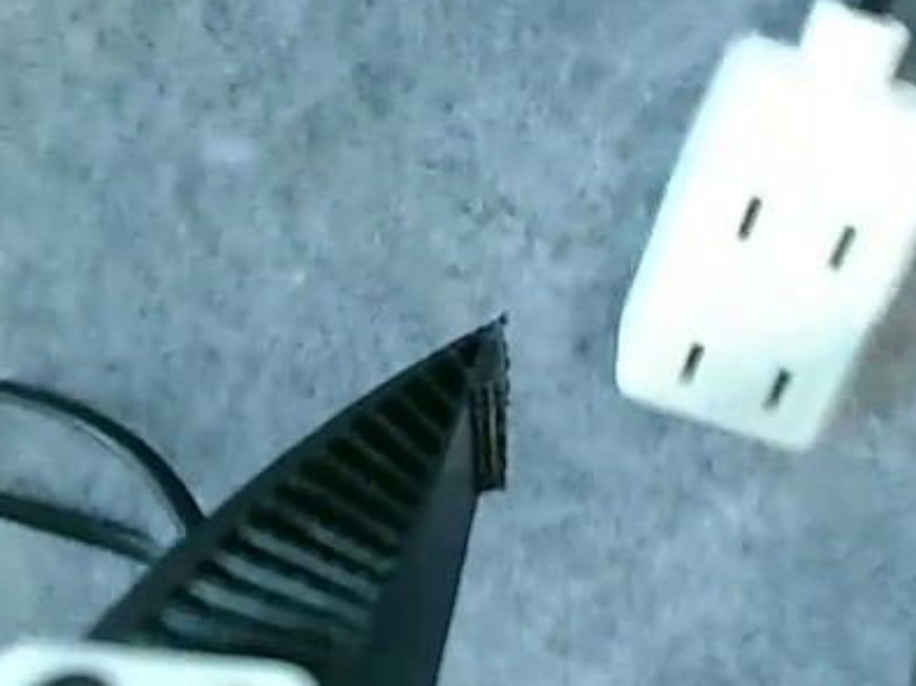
Query: how long is the white plastic outlet socket block
I need it in cm.
Result: Looks like 5.5 centimeters.
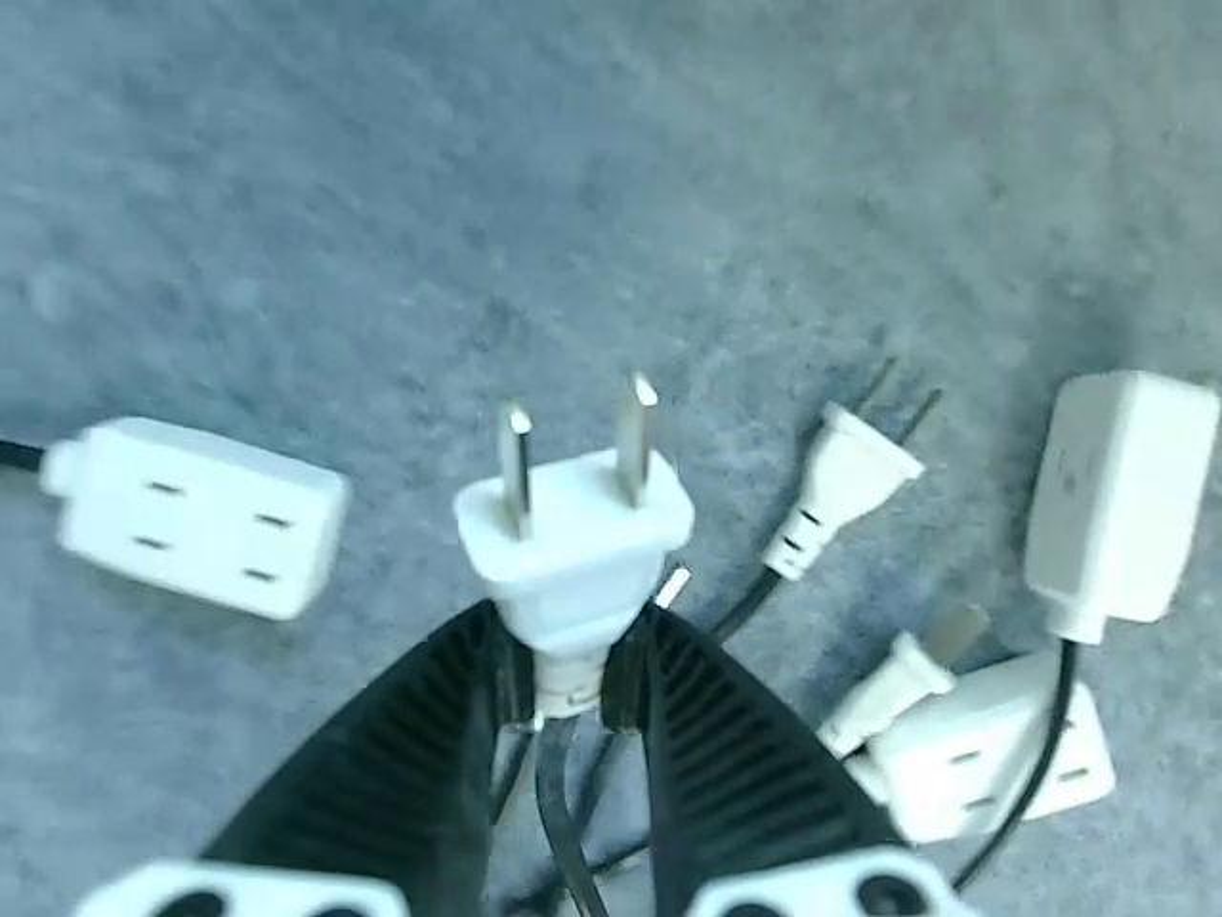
Query: how long is the white outlet socket
I need it in cm.
Result: Looks like 5.8 centimeters.
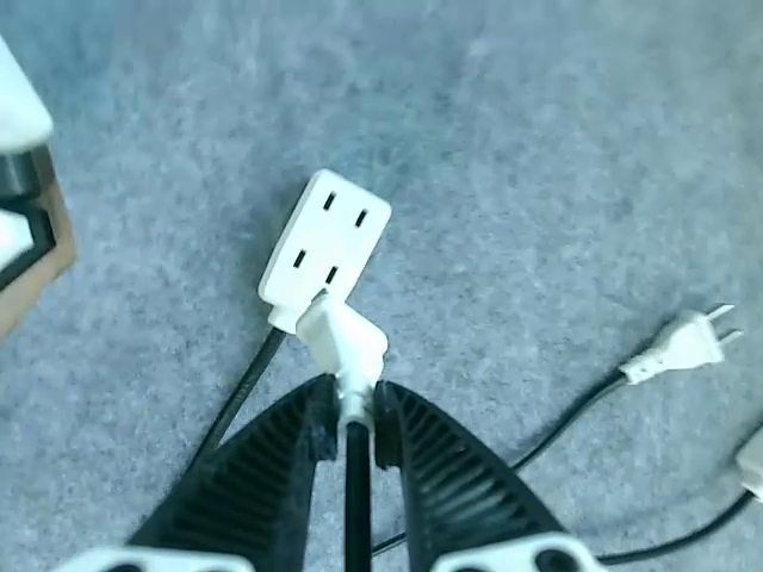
Query: how long is the white outlet block
I need it in cm.
Result: Looks like 5.5 centimeters.
